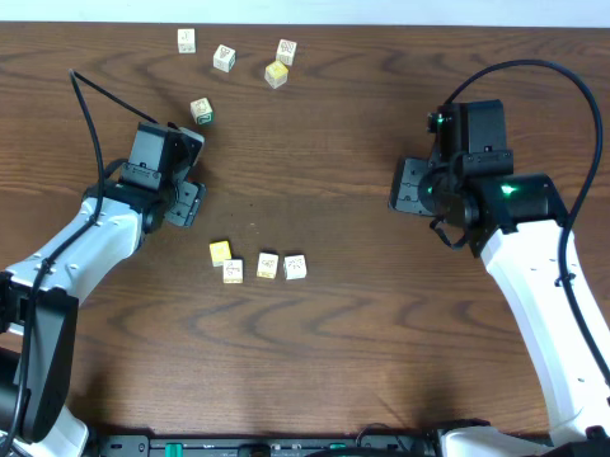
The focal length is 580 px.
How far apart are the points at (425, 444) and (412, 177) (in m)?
0.327
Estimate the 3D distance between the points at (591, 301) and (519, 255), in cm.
6.2
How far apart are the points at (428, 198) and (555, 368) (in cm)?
25.4
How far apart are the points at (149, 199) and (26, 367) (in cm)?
25.3
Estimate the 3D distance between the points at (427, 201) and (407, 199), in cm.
3.5
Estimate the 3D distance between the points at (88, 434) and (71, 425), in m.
0.052
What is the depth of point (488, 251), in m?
0.518
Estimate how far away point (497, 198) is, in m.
0.510
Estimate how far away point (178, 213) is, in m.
0.826
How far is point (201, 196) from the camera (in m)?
0.843
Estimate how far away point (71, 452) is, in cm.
66.1
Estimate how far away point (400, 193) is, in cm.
69.3
